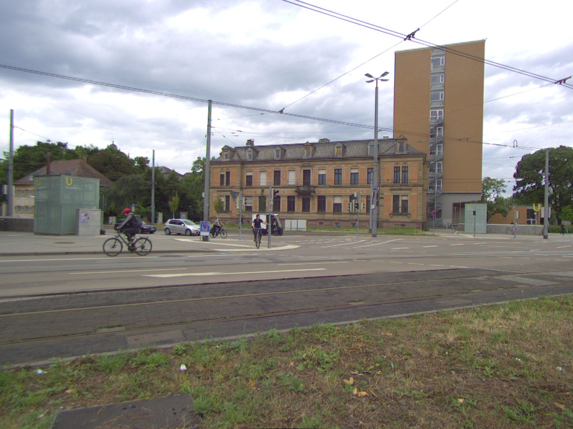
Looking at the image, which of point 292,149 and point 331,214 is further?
point 292,149

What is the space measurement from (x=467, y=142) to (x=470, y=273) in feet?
242

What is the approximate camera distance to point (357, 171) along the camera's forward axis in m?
54.8

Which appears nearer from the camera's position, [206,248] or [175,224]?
[206,248]

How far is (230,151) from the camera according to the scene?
63065mm

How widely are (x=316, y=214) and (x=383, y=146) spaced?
14.7m

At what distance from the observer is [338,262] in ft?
37.7

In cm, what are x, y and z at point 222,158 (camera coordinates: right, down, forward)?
(-1100, -933, 6146)

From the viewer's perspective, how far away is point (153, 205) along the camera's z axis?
63764 millimetres

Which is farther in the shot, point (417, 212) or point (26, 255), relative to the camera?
point (417, 212)

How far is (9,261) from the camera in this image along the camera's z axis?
10.9 meters

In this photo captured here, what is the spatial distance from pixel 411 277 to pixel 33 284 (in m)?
8.56

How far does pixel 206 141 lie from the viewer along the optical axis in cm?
2326

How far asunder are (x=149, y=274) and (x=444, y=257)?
10884mm

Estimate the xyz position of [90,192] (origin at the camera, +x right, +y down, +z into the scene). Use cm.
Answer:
(-1473, -155, 2661)

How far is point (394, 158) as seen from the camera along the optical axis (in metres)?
52.2

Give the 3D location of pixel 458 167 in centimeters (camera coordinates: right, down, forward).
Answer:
(3640, -962, 7441)

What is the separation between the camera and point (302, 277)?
8507 millimetres

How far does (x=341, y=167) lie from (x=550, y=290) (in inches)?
1956

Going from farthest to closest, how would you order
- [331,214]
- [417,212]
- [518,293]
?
[331,214]
[417,212]
[518,293]

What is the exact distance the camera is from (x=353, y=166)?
181ft

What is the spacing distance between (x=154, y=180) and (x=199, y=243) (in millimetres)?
48675

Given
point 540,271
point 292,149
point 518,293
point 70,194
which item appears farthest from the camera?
point 292,149
